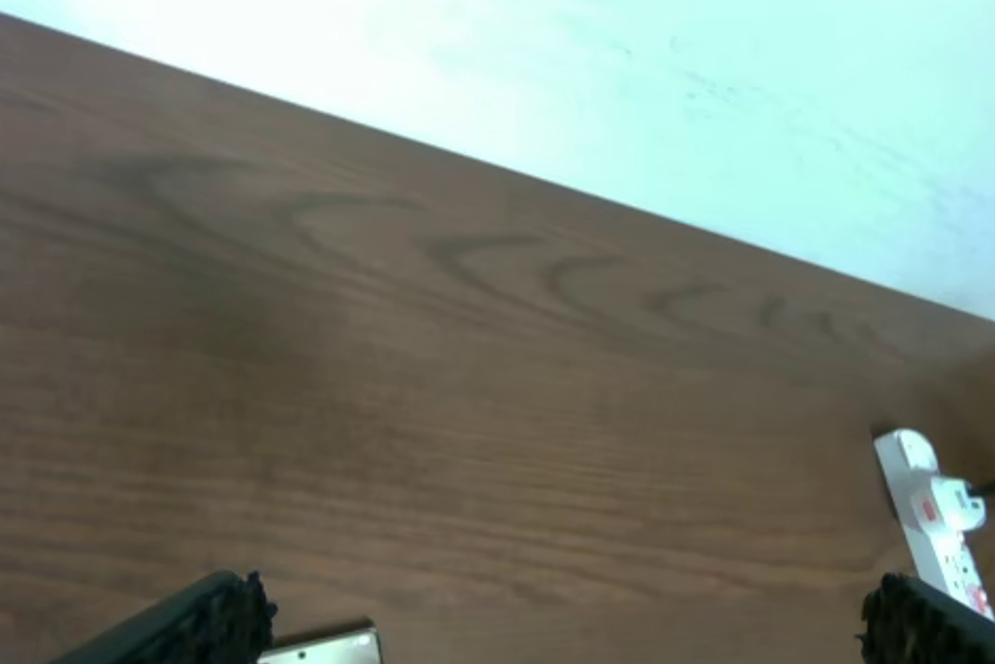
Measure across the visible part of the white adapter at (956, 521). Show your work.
Physical size ~ 7.0 cm
Edges: (907, 538), (985, 512)
Apparent size = sqrt((985 - 907)**2 + (538 - 512)**2) = 82 px
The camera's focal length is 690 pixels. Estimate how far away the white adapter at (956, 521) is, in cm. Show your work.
Distance = focal length * physical size / apparent size = 690 * 7.0 / 82 = 58.9 cm
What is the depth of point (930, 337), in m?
0.846
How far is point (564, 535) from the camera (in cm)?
45.1
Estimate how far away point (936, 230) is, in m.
0.749
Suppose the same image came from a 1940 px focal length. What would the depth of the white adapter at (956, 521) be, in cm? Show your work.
Distance = focal length * physical size / apparent size = 1940 * 7.0 / 82 = 165.6 cm
